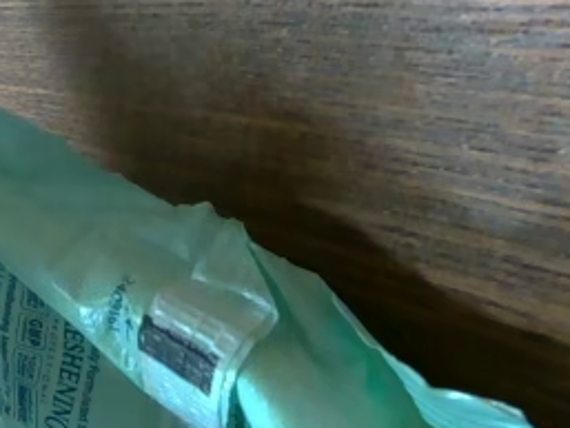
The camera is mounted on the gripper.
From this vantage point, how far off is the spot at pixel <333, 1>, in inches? The spot at pixel <333, 1> is at a depth of 3.2 inches.
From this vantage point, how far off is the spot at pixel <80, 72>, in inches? The spot at pixel <80, 72> is at a depth of 4.6 inches.
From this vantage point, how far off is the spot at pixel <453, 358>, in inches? The spot at pixel <453, 358> is at a depth of 3.2 inches.
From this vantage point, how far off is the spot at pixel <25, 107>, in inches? The spot at pixel <25, 107> is at a depth of 5.2 inches.
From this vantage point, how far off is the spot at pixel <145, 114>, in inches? The spot at pixel <145, 114> is at a depth of 4.2 inches.
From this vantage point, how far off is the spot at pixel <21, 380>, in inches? The spot at pixel <21, 380> is at a depth of 3.8 inches.
